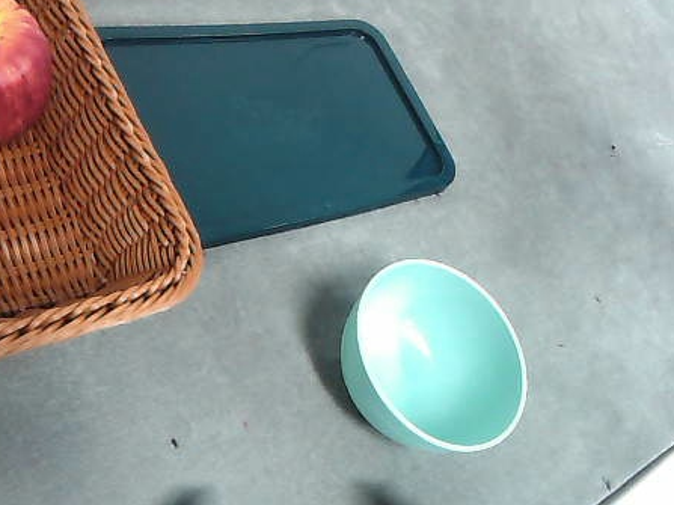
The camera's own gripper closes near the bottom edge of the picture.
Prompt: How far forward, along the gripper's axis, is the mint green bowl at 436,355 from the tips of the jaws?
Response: 33.0 centimeters

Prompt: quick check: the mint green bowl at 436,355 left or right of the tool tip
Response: right

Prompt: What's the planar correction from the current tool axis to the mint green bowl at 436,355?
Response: 10.3 centimeters to the right, 10.3 centimeters down

